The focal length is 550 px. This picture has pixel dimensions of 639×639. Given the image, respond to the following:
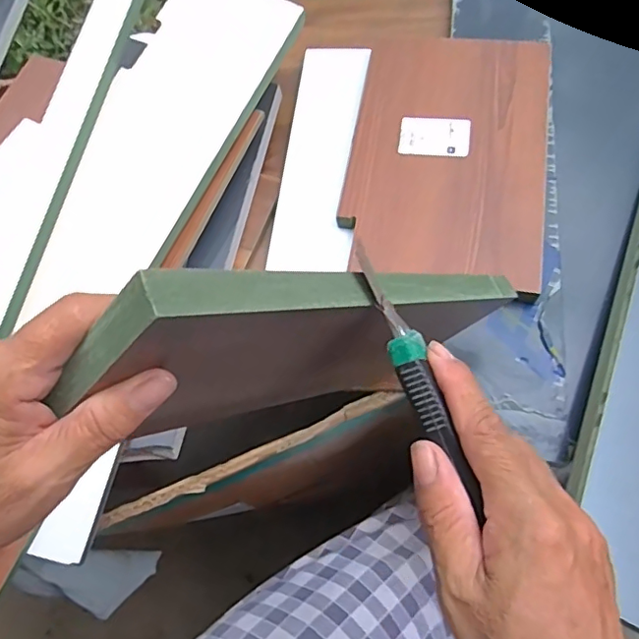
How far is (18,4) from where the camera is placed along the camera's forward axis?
680 mm

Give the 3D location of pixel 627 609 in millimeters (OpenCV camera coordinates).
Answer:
(195, 184, 351)

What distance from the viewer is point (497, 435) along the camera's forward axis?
0.21 m

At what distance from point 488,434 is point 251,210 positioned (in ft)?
1.18

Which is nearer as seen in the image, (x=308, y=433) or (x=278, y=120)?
(x=308, y=433)

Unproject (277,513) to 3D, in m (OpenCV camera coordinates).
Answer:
(-0.078, 0.360, 1.028)

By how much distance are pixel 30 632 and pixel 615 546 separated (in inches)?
35.27

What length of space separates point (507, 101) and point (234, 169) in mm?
252

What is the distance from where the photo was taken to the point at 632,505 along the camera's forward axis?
1.269 ft

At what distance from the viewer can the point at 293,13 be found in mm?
517

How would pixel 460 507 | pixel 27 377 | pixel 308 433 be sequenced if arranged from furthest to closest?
pixel 308 433 > pixel 460 507 > pixel 27 377

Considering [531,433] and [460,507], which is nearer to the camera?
[460,507]

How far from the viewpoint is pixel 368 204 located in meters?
0.47

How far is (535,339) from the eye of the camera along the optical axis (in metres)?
0.42

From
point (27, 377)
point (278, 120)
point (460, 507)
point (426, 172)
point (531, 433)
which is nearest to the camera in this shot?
point (27, 377)

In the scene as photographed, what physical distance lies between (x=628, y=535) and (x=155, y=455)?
34.1 cm

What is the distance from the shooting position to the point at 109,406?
19.3 cm

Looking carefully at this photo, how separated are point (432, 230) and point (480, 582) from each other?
304mm

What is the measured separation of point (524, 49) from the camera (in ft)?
1.72

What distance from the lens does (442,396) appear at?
8.83 inches

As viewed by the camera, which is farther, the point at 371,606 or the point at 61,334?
the point at 371,606

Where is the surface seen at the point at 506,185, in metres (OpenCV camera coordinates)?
(0.156, -0.112, 0.461)

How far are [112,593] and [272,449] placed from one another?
257 millimetres
